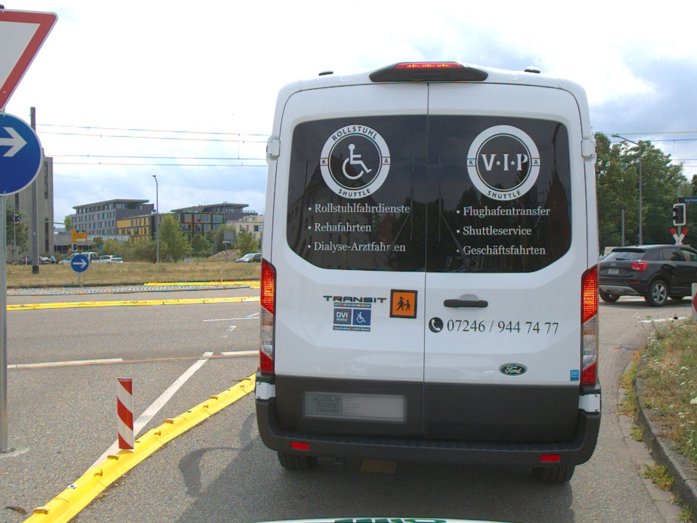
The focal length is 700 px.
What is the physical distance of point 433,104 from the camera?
12.6ft

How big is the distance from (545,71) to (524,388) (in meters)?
1.66

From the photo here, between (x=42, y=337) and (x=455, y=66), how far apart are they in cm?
1006

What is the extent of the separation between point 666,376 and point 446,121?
191 inches

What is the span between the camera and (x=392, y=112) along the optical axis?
3.93 metres

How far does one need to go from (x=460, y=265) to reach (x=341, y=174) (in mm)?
816

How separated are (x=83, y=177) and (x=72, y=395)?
112 inches

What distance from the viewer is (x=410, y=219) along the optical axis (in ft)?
12.7

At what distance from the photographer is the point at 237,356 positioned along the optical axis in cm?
987

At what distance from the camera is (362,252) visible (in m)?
3.99

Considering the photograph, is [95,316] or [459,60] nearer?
[459,60]

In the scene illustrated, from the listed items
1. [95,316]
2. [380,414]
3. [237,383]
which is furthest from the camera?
[95,316]

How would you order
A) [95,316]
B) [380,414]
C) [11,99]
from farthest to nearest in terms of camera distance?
[95,316] > [11,99] > [380,414]

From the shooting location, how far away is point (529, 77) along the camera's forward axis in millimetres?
3878

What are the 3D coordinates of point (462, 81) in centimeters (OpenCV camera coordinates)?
(64, -96, 391)

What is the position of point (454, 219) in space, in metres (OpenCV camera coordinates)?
(0.58, -0.22, 3.83)

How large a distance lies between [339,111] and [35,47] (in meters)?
2.78

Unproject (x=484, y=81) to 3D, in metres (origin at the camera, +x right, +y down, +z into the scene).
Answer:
(0.76, -0.96, 3.93)

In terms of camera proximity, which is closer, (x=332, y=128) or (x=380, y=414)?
(x=380, y=414)

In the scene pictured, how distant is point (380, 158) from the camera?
3.95 metres

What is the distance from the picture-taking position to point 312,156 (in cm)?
430

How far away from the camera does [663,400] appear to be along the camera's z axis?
18.7 ft
